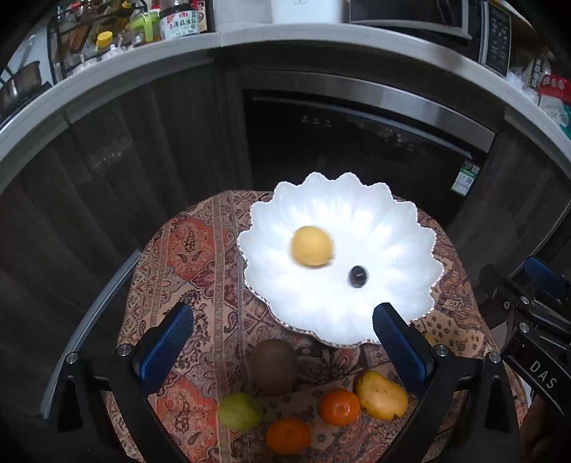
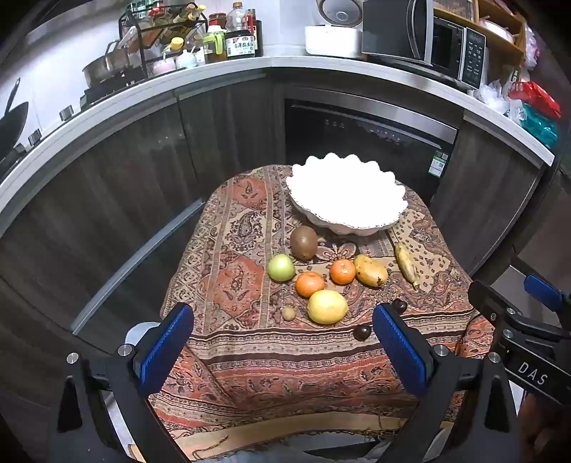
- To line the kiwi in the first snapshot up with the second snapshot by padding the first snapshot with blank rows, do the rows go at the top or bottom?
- Bottom.
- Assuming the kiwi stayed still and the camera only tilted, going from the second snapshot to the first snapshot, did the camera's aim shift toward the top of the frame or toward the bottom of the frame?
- Toward the top of the frame.
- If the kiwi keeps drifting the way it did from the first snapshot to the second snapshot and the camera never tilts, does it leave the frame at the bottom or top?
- Top.
